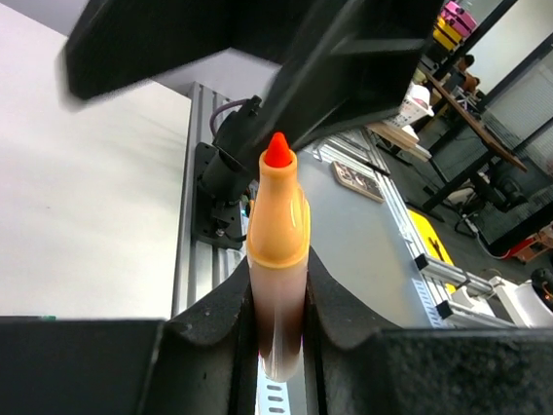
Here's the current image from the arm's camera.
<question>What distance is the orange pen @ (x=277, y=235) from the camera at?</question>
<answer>About 84 millimeters from the camera.</answer>
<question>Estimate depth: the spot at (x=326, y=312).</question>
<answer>Approximately 84 millimeters.</answer>
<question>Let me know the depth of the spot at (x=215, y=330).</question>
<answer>Maybe 71 millimeters.</answer>
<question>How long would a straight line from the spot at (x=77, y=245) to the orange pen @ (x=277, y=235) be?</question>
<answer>approx 353 millimeters</answer>
